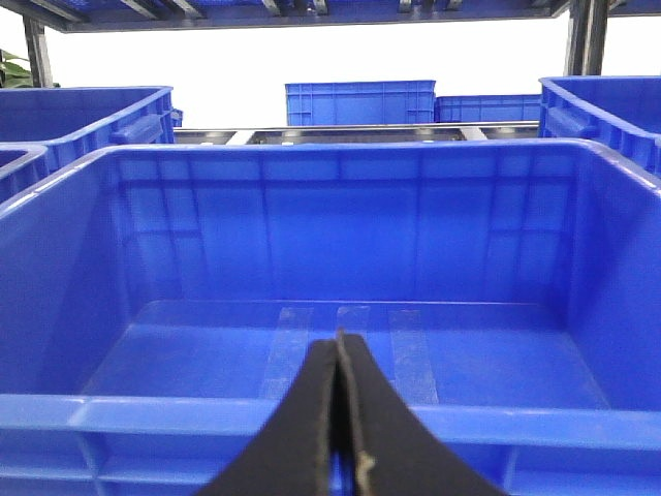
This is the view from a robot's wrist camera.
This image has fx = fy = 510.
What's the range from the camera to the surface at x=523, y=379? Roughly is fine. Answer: 0.40 metres.
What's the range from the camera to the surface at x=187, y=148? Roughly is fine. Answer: 0.45 metres.
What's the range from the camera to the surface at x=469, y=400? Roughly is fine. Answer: 0.39 metres.
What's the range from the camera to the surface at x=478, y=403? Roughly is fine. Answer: 0.38 metres.
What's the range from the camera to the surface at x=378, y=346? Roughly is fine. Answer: 0.44 metres.
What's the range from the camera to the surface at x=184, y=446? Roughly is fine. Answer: 0.18 metres.
